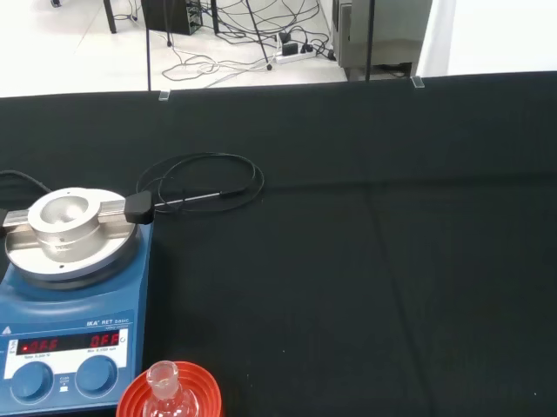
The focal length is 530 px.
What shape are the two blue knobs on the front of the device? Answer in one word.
Round
What's the as-the-crow-flies distance from the blue hotplate stirrer at (x=65, y=343) to the spot at (x=150, y=309) in cm?
10.9
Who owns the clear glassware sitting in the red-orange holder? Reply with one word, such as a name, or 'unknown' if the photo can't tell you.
Unknown
Is the spot at (x=152, y=34) nearer the camera than the spot at (x=530, y=163), or is it the reverse?
spot at (x=530, y=163)
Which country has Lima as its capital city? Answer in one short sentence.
Lima is the capital city of Peru.
Of the spot at (x=150, y=309) and the spot at (x=259, y=32), which has the smaller depth?
spot at (x=150, y=309)
depth of the blue hotplate stirrer at (x=65, y=343)
Give it in cm.
53.8
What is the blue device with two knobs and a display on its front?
It is a laboratory hotplate stirrer.
